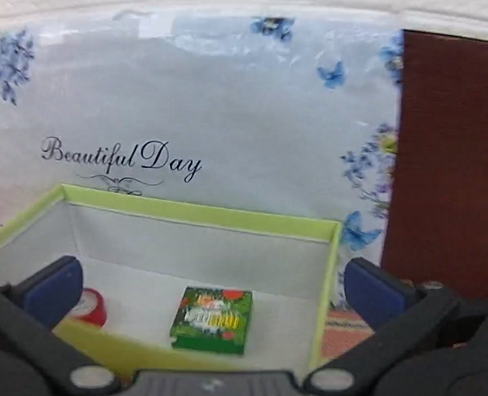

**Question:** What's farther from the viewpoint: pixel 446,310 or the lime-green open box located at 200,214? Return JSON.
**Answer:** {"result": "lime-green open box located at 200,214"}

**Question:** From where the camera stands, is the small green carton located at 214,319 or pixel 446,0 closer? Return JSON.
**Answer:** {"result": "pixel 446,0"}

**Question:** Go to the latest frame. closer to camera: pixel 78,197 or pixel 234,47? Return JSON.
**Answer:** {"result": "pixel 234,47"}

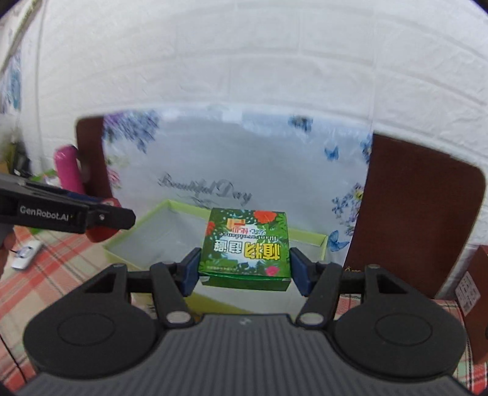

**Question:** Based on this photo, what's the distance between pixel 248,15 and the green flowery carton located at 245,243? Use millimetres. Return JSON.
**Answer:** {"result_mm": 303}

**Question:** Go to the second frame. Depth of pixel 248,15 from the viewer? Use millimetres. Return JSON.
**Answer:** {"result_mm": 242}

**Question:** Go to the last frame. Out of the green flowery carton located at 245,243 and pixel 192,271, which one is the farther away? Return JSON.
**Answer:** {"result": "green flowery carton located at 245,243"}

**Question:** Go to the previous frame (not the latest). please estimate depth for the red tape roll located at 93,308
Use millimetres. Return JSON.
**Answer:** {"result_mm": 331}

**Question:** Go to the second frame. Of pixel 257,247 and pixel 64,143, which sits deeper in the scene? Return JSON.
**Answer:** {"result": "pixel 64,143"}

